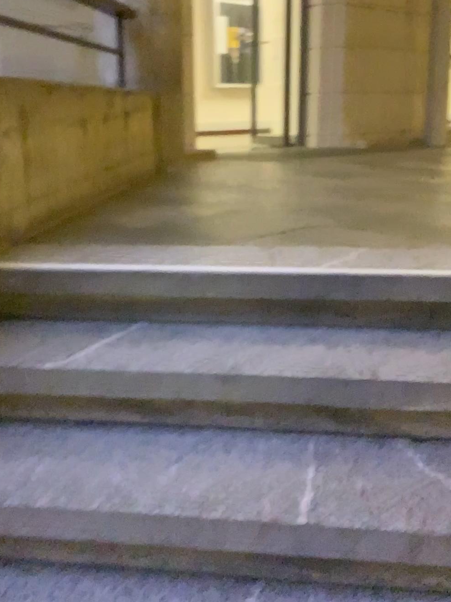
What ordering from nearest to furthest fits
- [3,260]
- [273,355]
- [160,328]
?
[273,355] < [160,328] < [3,260]

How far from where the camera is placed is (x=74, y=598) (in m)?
1.36

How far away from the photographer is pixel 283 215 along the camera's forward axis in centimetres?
275

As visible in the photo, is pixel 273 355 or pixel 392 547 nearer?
pixel 392 547

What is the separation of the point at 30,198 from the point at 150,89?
2076 mm

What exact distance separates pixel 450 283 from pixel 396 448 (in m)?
0.49

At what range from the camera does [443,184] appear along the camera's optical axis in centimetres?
359

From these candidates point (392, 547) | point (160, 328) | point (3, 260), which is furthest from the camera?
point (3, 260)

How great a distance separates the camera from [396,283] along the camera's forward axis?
6.15 ft

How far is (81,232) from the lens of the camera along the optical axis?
8.33 feet

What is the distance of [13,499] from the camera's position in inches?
56.4

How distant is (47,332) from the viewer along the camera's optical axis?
1.90 metres

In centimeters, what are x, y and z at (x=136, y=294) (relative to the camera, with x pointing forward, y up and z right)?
(195, 2, -24)

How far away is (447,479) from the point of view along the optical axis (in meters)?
1.47

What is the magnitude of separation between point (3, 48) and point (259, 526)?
384cm

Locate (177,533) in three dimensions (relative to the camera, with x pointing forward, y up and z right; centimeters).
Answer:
(139, -43, -9)

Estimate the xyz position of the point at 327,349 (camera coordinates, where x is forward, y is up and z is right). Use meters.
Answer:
(1.77, -0.11, 0.24)

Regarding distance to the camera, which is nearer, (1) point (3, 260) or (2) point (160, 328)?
(2) point (160, 328)

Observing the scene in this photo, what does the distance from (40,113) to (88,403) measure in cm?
130

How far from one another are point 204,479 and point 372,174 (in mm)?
2918

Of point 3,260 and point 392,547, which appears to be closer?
point 392,547

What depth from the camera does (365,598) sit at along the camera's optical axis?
1363 millimetres

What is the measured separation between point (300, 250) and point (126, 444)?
2.58 feet
